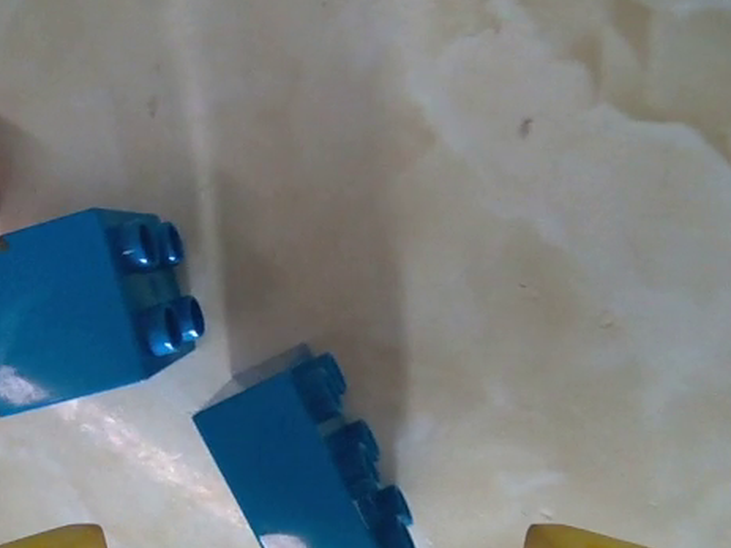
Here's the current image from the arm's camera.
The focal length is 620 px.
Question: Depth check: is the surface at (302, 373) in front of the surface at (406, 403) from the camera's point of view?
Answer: yes

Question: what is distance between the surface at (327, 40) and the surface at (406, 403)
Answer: roughly 7.9 cm

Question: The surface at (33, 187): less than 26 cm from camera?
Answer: yes

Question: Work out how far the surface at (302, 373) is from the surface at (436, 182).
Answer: They're about 5.1 cm apart.

